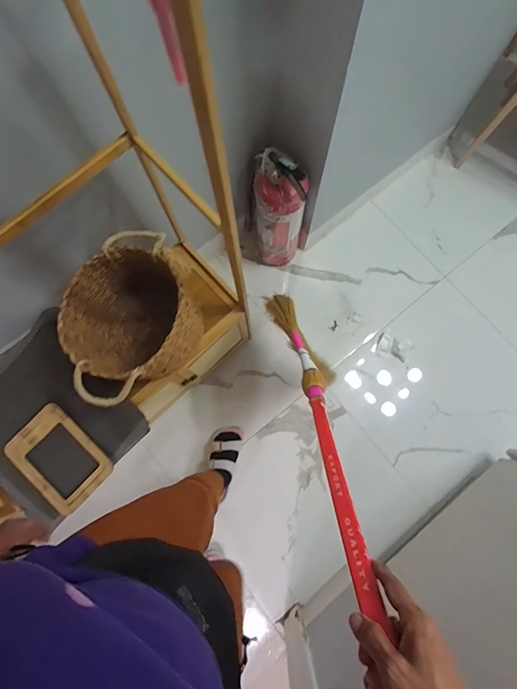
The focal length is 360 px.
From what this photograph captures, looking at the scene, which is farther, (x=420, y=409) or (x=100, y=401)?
(x=420, y=409)

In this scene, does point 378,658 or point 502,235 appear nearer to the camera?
point 378,658

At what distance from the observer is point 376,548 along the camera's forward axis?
1.117 metres

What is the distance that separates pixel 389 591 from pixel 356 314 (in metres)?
1.035

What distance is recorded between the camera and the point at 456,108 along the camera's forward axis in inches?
44.53

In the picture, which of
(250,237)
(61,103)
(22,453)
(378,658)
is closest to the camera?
(378,658)

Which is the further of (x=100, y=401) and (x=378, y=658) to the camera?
(x=100, y=401)

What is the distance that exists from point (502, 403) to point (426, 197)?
79.5cm

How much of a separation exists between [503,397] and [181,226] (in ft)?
3.754

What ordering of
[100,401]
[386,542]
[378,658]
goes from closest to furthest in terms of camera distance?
[378,658]
[100,401]
[386,542]

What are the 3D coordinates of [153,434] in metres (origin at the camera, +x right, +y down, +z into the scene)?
(-0.347, 0.297, 1.189)

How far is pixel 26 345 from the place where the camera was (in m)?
0.912

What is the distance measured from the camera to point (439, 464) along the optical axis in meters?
1.158

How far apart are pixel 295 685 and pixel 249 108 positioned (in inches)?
52.44

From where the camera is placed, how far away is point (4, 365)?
35.43 inches

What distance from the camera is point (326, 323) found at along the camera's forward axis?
4.251 ft

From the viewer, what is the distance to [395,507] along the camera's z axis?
113.9 cm

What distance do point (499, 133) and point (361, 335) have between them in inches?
40.83

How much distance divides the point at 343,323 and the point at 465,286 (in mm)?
475

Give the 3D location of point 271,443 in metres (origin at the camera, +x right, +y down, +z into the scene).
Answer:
(0.042, 0.332, 1.210)

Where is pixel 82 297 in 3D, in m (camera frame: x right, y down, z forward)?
(-0.384, -0.103, 0.782)

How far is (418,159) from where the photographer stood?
1.358 metres

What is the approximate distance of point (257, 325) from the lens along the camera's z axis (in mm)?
1309
